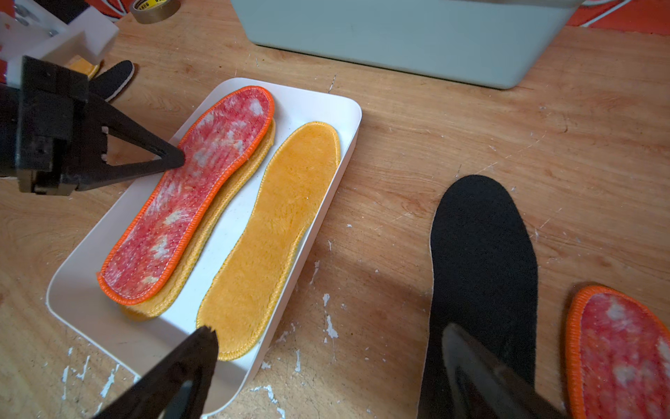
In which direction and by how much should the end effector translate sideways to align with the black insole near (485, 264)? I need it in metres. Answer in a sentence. The lateral offset of the black insole near (485, 264) from the gripper fingertips is 0.129 m right.
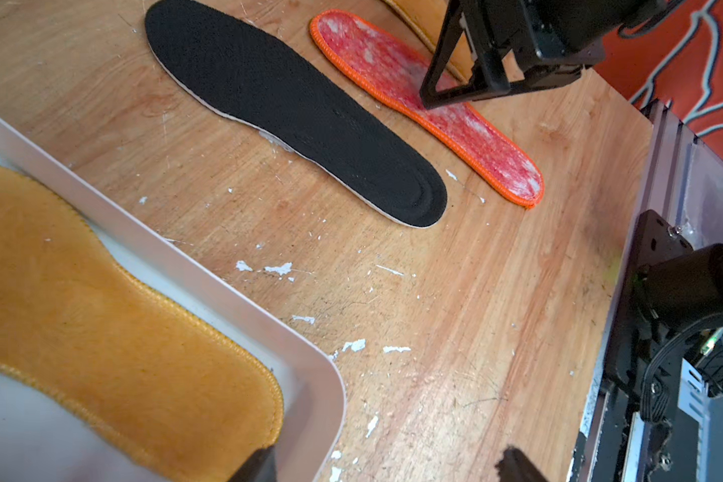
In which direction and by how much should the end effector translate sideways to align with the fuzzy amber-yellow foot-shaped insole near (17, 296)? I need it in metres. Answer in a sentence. The lateral offset of the fuzzy amber-yellow foot-shaped insole near (17, 296) from the gripper fingertips is 0.164 m left.
